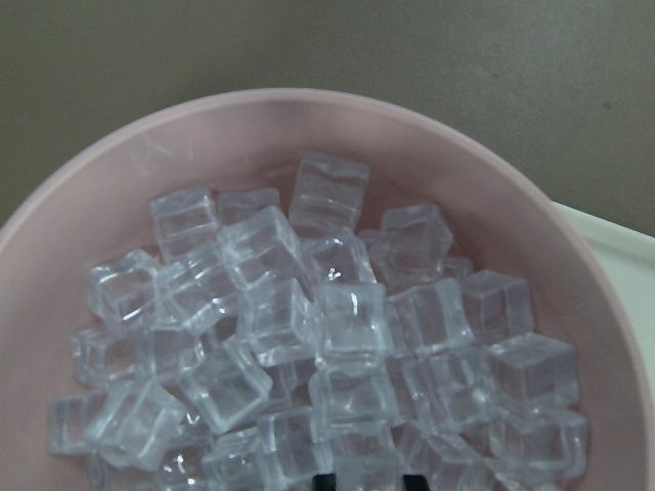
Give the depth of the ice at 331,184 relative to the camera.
That's 16.8cm.
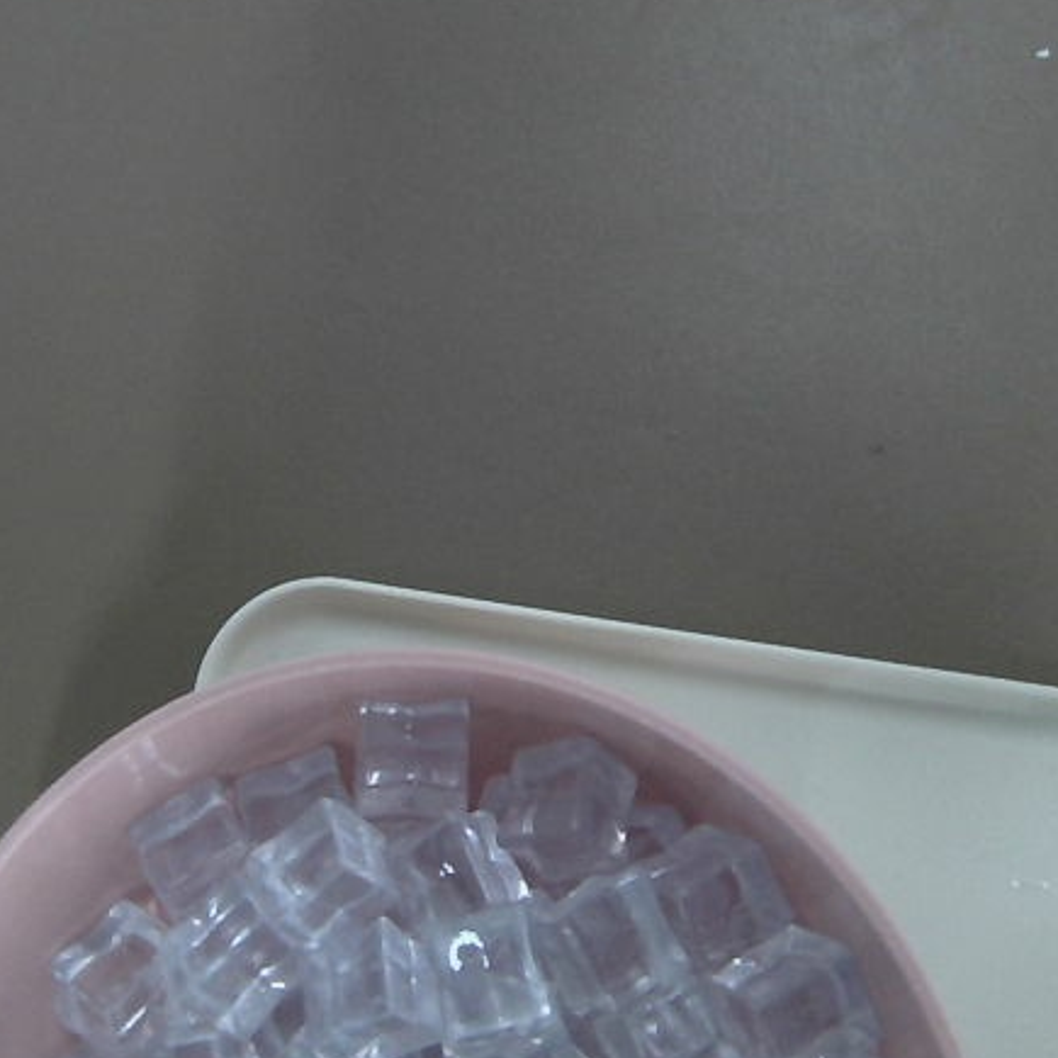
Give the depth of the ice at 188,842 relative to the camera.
That's 25.1cm.
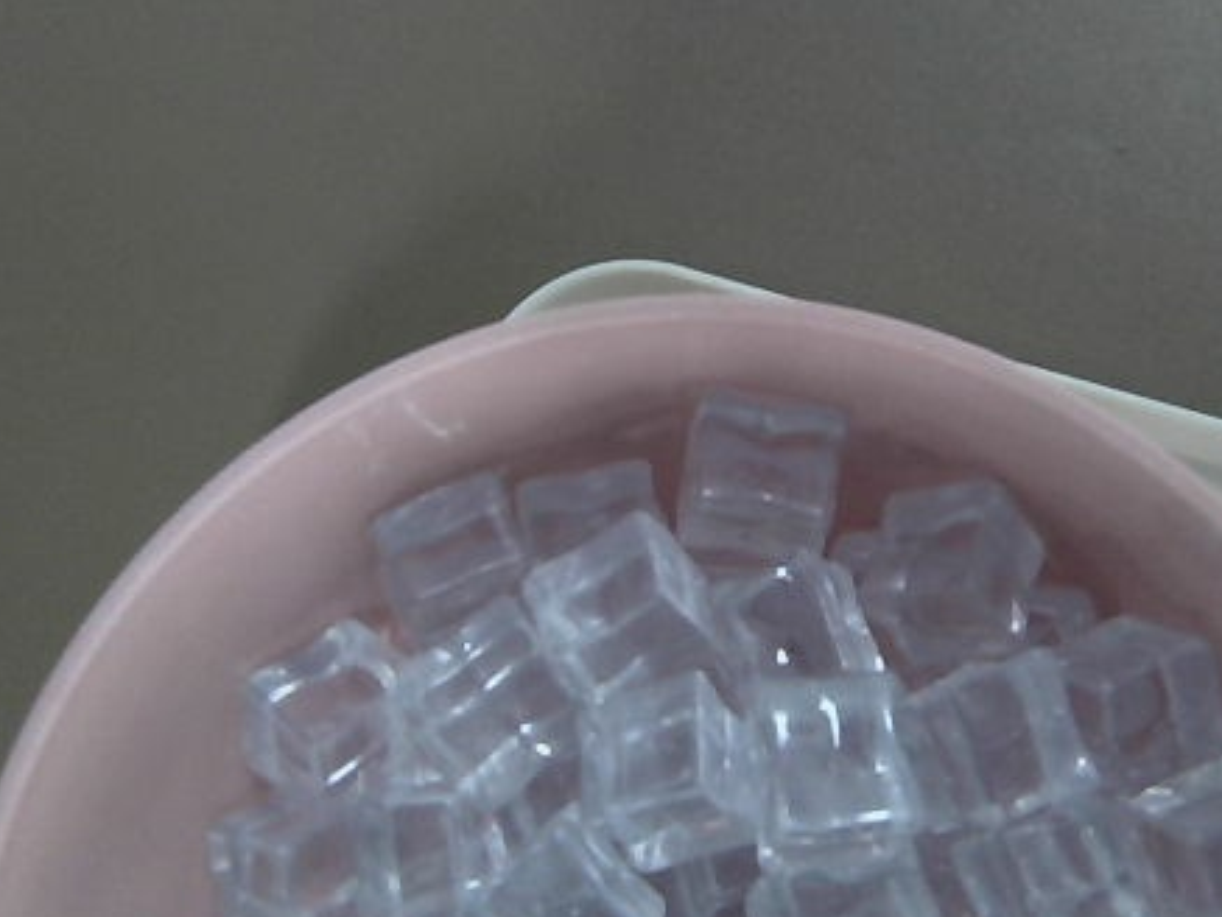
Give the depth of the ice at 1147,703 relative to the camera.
That's 20.1cm.
